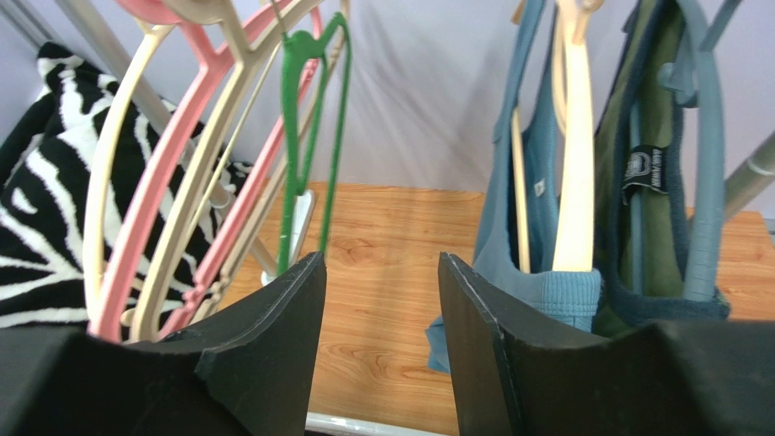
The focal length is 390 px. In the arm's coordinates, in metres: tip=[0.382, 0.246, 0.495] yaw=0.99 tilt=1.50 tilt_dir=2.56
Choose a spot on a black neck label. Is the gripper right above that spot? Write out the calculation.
Black neck label: at (644, 174)
Going straight down, the gripper lands at: (432, 430)
Gap right in the picture ≈ 0.162 m
Gap up in the picture ≈ 0.097 m
Picture right, in the arm's axes = (cos(yaw), sin(yaw)) = (cos(0.99), sin(0.99)) = (0.549, 0.836)
Picture up, in the arm's axes = (-sin(yaw), cos(yaw)) = (-0.836, 0.549)
Move = gap right × picture right + gap up × picture up = 0.162 × (0.549, 0.836) + 0.097 × (-0.836, 0.549) = (0.008, 0.189) m
New position = tip + move = (0.382, 0.246) + (0.008, 0.189) = (0.390, 0.435) m
Length of the move = √(0.008² + 0.189²) = 0.189 m
Lined up (within 0.02 m)? 0.189 ≥ 0.02, so no
